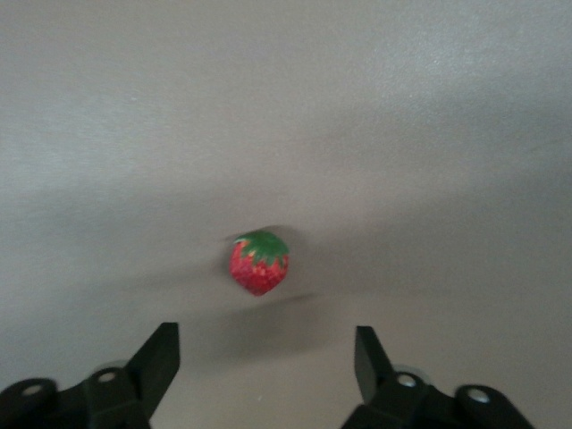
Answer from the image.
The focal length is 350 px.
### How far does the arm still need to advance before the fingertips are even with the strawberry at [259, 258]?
1.1 cm

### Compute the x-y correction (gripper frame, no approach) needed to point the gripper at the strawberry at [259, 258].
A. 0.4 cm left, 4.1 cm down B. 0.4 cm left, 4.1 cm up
B

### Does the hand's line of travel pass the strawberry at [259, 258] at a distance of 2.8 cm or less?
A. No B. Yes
A

